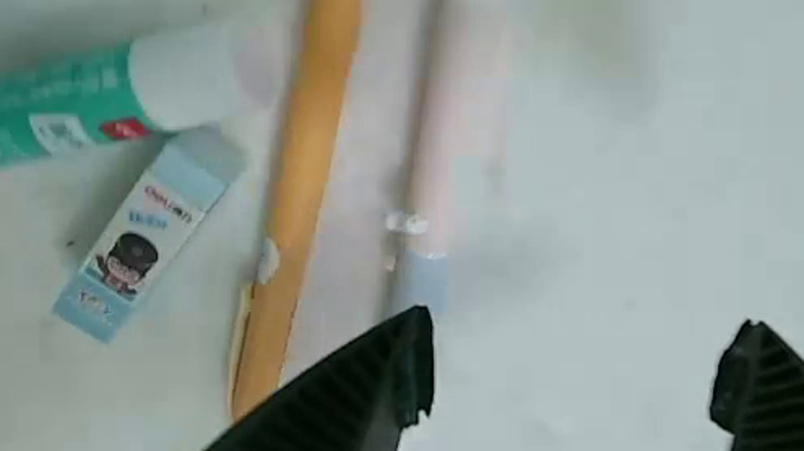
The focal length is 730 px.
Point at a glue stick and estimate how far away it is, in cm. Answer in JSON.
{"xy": [83, 106], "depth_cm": 14.8}
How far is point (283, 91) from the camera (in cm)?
16.2
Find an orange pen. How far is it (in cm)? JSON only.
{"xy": [301, 154], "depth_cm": 16.3}
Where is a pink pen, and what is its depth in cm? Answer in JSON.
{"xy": [455, 106], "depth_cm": 16.2}
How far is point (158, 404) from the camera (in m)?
0.207
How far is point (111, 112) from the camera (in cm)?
14.8
